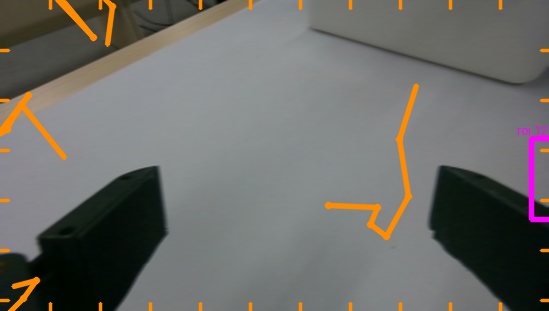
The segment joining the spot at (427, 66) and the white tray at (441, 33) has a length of 4 centimeters.
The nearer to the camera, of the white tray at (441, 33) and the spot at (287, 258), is the spot at (287, 258).
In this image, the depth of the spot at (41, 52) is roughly 186 centimeters.
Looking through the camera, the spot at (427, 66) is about 31 centimeters away.
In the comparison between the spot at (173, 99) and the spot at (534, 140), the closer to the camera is the spot at (534, 140).
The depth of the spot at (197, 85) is 31 centimeters.
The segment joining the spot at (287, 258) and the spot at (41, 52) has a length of 242 centimeters.
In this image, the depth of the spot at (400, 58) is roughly 33 centimeters.
